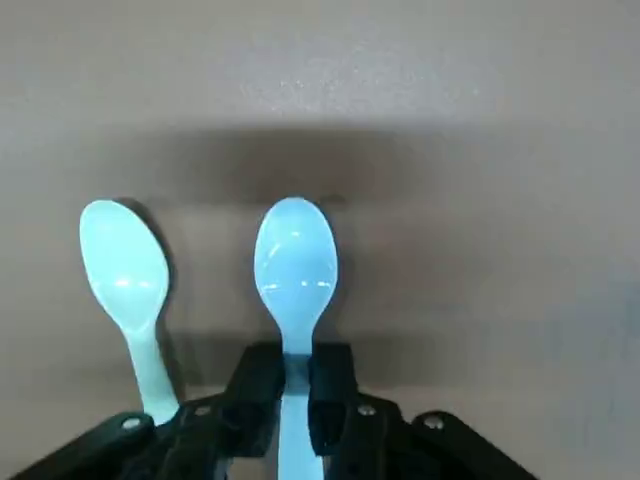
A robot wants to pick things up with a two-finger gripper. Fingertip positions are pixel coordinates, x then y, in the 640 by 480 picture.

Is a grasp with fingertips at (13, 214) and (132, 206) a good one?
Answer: No

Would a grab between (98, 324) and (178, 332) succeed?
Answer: Yes

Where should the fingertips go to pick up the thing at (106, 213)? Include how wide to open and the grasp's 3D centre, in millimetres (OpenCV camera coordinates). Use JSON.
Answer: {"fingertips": [[47, 291], [224, 283]], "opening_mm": 75, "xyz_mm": [-78, 18, 159]}

